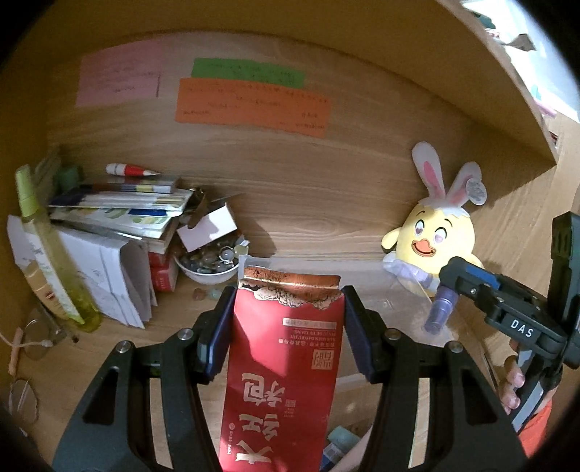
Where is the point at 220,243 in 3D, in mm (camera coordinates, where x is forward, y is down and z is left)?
(299, 12, 95)

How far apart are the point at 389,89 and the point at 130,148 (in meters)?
0.393

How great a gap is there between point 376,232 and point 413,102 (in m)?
0.263

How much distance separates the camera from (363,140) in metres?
0.310

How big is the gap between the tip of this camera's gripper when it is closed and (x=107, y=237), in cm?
17.8

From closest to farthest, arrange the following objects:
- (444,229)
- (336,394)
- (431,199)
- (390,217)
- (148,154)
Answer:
(336,394), (148,154), (444,229), (431,199), (390,217)

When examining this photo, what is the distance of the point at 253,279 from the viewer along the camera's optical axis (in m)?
0.107

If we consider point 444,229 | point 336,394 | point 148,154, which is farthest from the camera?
point 444,229

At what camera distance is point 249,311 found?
9.9 centimetres

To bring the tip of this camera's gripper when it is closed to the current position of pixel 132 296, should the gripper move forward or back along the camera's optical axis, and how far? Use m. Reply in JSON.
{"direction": "forward", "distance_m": 0.057}

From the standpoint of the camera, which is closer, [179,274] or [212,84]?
[212,84]

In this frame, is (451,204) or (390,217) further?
(390,217)

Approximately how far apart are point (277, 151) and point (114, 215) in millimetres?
227

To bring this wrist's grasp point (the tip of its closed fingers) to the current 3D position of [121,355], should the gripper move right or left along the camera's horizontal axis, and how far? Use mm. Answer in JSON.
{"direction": "left", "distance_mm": 62}

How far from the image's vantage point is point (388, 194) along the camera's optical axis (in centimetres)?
37.9

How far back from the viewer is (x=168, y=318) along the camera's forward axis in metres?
0.248

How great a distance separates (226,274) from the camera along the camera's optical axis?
272 mm

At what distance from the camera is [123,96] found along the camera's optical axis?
0.633 feet

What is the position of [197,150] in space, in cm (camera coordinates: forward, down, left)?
(27.2, -11.5, 12.6)

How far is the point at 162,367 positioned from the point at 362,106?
354mm

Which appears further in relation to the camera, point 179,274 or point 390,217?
point 390,217

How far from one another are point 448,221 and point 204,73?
1.382 ft

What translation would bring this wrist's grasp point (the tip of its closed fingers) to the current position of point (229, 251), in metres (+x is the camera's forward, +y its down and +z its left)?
(0.157, -0.012, 0.080)

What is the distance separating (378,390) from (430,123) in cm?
42.7

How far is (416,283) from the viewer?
1.011ft

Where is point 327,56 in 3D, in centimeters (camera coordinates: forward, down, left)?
(22.5, -23.8, -5.1)

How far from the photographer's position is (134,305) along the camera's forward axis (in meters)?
0.192
